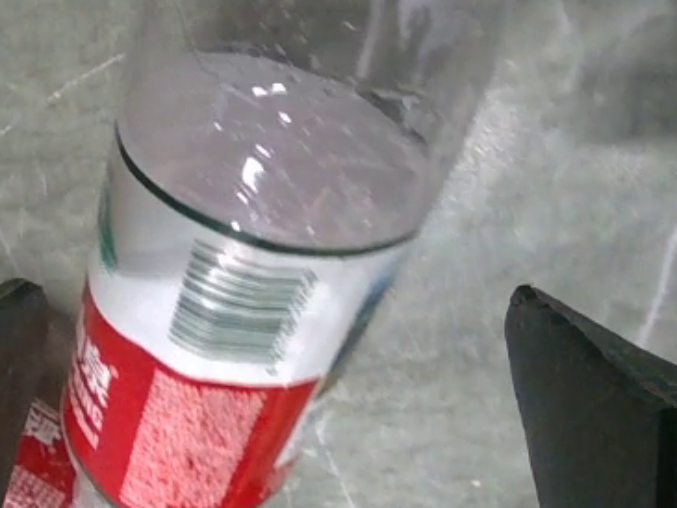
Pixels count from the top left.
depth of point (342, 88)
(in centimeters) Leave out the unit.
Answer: 14.0
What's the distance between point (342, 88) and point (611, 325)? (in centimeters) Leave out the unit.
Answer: 9.8
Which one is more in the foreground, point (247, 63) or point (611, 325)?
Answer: point (247, 63)
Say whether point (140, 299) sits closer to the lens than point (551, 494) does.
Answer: No
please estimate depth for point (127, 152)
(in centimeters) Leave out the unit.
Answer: 13.5
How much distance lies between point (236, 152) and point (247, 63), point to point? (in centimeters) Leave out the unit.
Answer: 1.5
